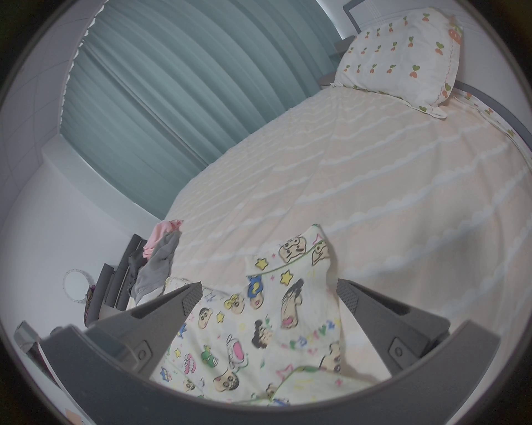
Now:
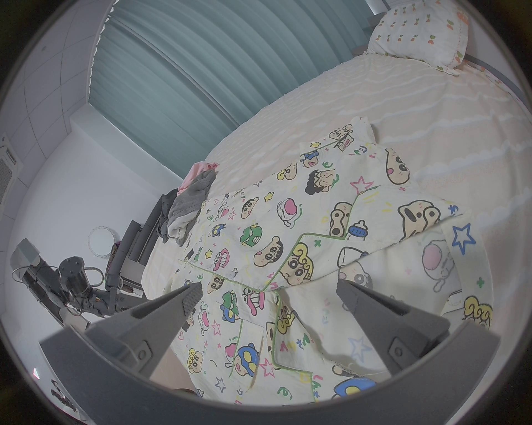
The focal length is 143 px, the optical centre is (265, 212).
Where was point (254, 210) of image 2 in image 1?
[209, 325]
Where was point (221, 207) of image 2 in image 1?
hidden
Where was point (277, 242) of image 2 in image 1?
[232, 373]
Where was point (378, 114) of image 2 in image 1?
[348, 212]
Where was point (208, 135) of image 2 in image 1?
[177, 174]
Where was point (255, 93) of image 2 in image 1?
[221, 131]
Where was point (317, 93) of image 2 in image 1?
[279, 146]
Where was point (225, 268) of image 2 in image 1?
[194, 375]
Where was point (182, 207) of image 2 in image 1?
[147, 284]
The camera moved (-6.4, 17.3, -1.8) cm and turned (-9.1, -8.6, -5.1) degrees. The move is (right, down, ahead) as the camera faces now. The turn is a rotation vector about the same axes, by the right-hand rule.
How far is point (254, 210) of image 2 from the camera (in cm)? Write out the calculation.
Match in image 1: (209, 325)
Lens distortion: too large to triangulate
Estimated depth ~ 29.0 cm
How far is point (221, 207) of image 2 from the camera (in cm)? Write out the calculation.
Match in image 1: hidden, so can't triangulate
Estimated depth ~ 39.2 cm
